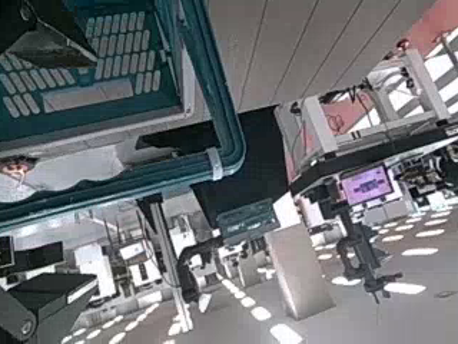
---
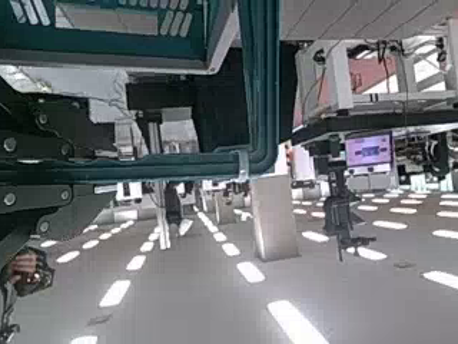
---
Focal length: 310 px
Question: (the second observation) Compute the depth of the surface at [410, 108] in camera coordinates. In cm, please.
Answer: Roughly 205.2 centimetres.

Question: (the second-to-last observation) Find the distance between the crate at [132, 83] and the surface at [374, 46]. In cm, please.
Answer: That's roughly 53.2 centimetres.

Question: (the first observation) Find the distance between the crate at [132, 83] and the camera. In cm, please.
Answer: The camera is 35.1 centimetres from the crate at [132, 83].

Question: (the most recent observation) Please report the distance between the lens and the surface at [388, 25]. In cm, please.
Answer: Roughly 67.1 centimetres.

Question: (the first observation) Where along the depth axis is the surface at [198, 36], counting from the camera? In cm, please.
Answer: 17.7 centimetres from the camera.

